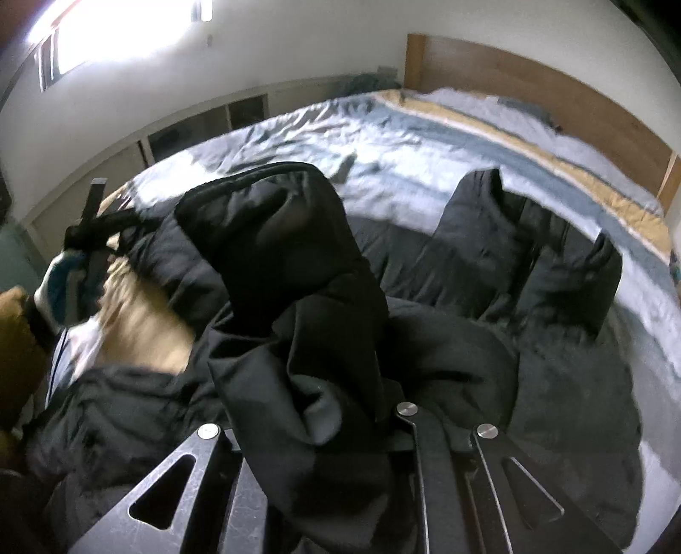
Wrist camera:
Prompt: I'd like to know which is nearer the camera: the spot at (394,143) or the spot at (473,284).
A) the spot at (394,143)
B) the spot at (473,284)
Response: B) the spot at (473,284)

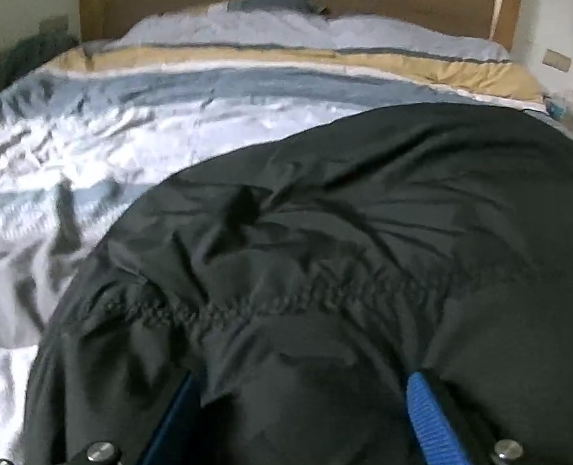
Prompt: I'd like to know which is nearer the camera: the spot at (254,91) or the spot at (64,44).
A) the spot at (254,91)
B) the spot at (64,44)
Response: A) the spot at (254,91)

